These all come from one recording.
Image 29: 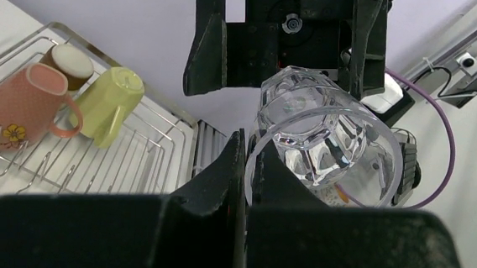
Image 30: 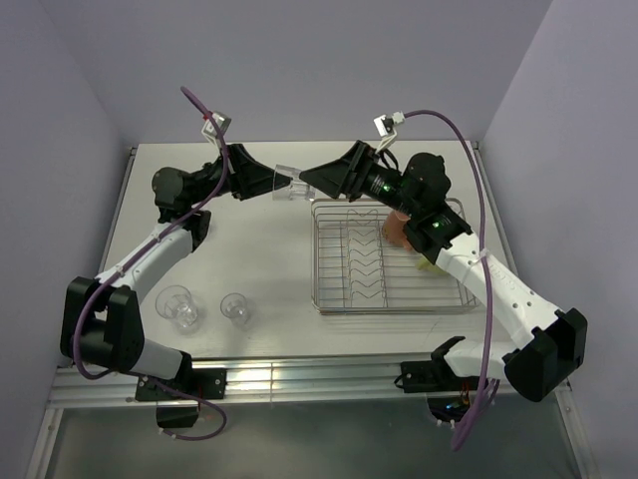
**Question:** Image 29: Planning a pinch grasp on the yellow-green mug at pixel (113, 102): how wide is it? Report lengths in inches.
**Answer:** My estimate is 3.0 inches.

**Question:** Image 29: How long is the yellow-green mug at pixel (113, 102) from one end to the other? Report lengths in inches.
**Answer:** Approximately 5.0 inches.

